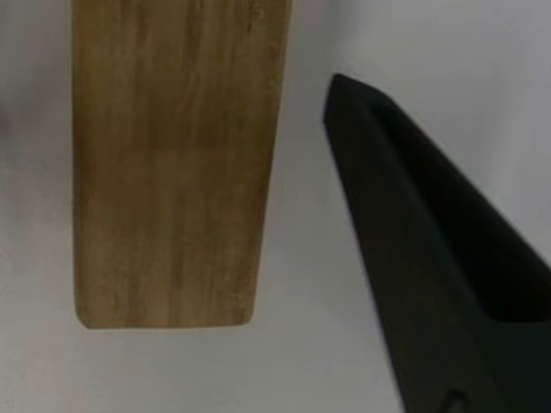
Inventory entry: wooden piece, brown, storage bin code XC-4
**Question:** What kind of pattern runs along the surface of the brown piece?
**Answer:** Streaky wood grain

**Question:** How much depth separates point (239,144) from point (101,408)? Answer in centimeters.
**Answer:** My estimate is 5.2 centimetres.

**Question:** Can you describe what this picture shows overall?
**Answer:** A brown wooden piece with slightly rounded lower corners extends down from the top of the view, against a plain pale grey surface. On the right, a dark, pointed gripper finger reaches in from the edge. The lighting is fairly dim and the picture is a little blurry.

**Question:** closer one? point (53,194) / point (139,96)
**Answer:** Going with point (139,96).

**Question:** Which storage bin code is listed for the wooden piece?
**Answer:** The storage bin code listed is XC-4.

